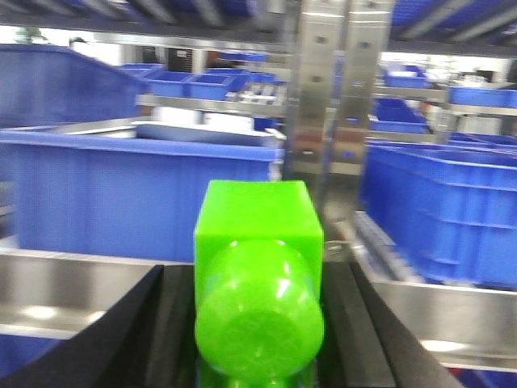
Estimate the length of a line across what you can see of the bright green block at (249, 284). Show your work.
True size ≈ 2.9 cm
Edges: (195, 284), (321, 284)
Size in the image = 321 - 195 = 126 px
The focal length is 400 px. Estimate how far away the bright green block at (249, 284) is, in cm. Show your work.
Distance from the camera = focal length × true size / size in the image = 400 × 2.9 / 126 = 9.2 cm
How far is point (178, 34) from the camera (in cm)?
114.5
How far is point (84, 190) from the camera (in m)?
0.496
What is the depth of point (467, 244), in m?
0.532
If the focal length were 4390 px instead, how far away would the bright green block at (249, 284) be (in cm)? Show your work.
Distance from the camera = focal length × true size / size in the image = 4390 × 2.9 / 126 = 101.0 cm
